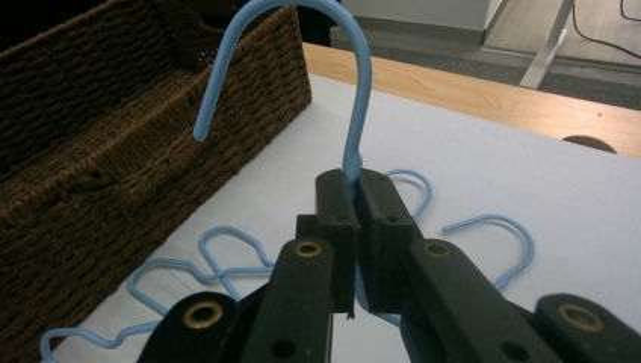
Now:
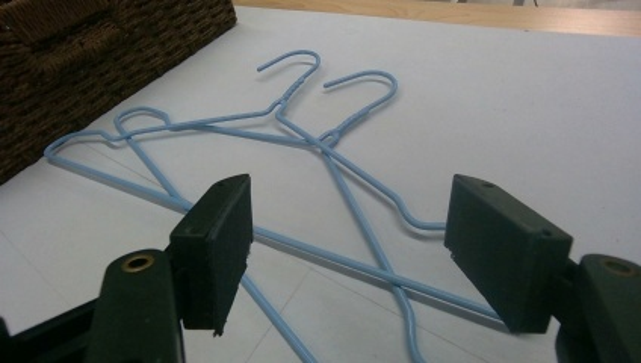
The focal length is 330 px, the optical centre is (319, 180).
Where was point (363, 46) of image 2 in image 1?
[471, 163]
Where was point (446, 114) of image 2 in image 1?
[600, 295]
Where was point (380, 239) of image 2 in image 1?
out of view
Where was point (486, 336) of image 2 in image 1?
out of view
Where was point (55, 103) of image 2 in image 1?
[138, 228]
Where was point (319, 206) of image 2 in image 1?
out of view
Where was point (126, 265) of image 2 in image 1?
on the gripper
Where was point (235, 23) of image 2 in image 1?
[310, 102]
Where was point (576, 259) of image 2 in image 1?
out of view
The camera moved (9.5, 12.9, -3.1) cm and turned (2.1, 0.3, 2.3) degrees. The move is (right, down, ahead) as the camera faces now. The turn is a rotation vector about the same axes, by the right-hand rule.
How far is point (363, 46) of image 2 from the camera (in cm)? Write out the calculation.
Same point in image 1: (471, 163)
Lens distortion: small
Corrected for the turn = (471, 163) rotated by (-2.1, -0.3, -2.3) degrees = (468, 169)
Parallax in y = 169 - 46 = 123 px
Pixels from centre = 169 - 180 = -11 px
Depth = (focal length · move down - pixels from centre · move ahead) / parallax = (330 · 12.9 - (-11) · (-3.1)) / 123 = (4257 - 34.1) / 123 = 4222.9 / 123 = 34.3 cm
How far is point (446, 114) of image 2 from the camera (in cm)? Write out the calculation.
Same point in image 1: (600, 295)
Lens distortion: small
Corrected for the turn = (600, 295) rotated by (-2.1, -0.3, -2.3) degrees = (605, 297)
Parallax in y = 297 - 114 = 183 px
Pixels from centre = 297 - 180 = 117 px
Depth = (focal length · move down - pixels from centre · move ahead) / parallax = (330 · 12.9 - 117 · (-3.1)) / 183 = (4257 - (-362.7)) / 183 = 4619.7 / 183 = 25.2 cm
